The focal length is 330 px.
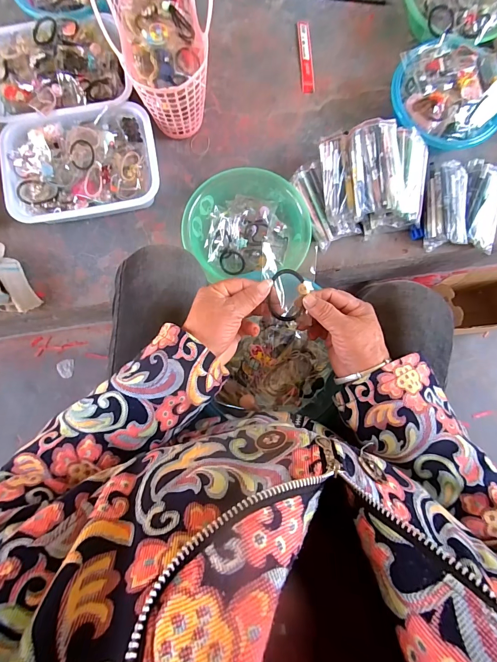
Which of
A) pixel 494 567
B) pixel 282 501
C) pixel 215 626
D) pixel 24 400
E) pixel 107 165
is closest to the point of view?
pixel 215 626

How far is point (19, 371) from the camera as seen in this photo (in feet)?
2.782

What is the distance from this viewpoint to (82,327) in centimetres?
86.0

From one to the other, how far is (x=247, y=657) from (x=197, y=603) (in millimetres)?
23

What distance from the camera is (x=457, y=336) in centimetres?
87.0

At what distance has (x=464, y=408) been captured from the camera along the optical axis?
0.858 m

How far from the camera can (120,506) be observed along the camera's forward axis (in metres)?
0.215

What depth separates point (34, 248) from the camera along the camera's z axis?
2.254ft

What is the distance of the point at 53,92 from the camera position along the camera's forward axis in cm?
63.8

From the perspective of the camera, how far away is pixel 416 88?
66.9 cm

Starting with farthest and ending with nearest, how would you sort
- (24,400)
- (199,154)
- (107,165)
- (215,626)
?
(24,400), (199,154), (107,165), (215,626)

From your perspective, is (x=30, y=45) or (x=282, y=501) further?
(x=30, y=45)

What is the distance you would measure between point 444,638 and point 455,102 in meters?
0.844

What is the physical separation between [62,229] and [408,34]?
34.63 inches

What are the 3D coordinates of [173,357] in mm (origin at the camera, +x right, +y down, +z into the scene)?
(-71, 25, 317)

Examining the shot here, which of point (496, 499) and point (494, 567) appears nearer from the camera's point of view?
point (494, 567)

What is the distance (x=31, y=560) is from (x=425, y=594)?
194mm

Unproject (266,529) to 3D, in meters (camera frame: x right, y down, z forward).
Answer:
(0.007, 0.084, 0.141)

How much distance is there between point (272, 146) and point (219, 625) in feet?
2.615

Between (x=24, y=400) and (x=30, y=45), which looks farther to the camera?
(x=24, y=400)

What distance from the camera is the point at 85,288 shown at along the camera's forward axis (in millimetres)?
692

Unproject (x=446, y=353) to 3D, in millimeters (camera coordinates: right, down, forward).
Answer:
(231, 26, 389)

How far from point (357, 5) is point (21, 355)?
1164 mm
